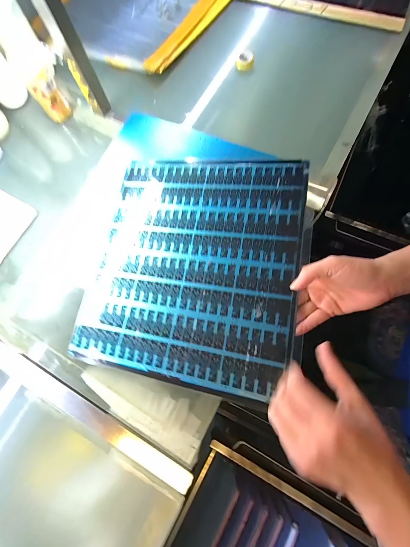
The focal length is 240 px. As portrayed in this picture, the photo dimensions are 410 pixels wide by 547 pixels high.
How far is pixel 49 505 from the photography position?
0.389 m

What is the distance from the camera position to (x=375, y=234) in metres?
0.682

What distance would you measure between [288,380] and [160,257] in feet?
0.875

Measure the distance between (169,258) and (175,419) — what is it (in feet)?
0.832

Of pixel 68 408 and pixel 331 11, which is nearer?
pixel 68 408

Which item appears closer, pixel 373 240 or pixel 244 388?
pixel 244 388

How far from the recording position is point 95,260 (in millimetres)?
436

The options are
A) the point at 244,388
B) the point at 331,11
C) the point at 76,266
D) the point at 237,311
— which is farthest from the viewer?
the point at 331,11

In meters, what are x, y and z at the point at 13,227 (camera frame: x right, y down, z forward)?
(-0.376, -0.090, 0.471)

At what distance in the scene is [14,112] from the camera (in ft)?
1.859

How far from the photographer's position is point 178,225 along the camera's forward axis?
419mm

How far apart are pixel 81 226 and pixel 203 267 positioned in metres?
0.260

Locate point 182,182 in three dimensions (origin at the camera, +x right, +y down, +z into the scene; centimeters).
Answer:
(-4.1, -16.9, 44.5)

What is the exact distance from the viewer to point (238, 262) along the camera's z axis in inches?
14.59

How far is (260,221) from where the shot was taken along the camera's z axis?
0.385m

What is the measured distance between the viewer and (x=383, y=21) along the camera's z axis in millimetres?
568

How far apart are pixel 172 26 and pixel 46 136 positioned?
17.01 inches

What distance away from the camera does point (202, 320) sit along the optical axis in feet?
1.177

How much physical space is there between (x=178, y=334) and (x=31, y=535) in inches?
15.58

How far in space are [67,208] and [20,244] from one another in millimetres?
112

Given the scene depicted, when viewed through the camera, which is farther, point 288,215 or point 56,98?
point 56,98

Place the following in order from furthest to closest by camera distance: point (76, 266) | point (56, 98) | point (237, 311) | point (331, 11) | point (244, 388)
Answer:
point (331, 11) → point (56, 98) → point (76, 266) → point (237, 311) → point (244, 388)

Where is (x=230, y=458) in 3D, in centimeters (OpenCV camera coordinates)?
(5.4, 39.5, 51.2)
